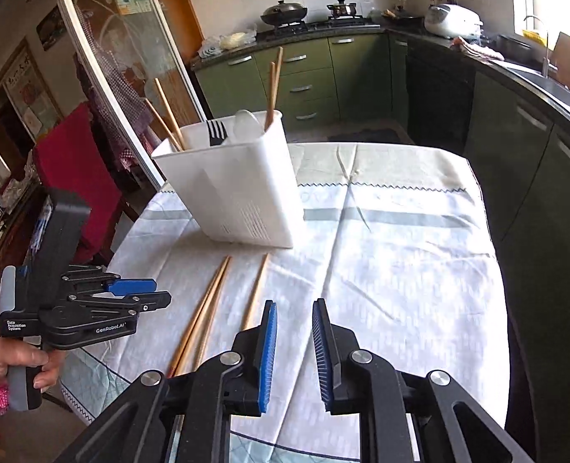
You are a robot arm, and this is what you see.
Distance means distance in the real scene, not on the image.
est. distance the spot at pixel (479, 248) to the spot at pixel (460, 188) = 11.2 cm
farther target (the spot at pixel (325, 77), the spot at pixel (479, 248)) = the spot at pixel (325, 77)
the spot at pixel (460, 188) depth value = 31.9 cm
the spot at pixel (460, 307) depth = 21.9 cm
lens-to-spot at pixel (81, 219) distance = 13.7 cm
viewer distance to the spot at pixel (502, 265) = 73.6 cm
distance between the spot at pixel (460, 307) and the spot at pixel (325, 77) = 166.7 cm
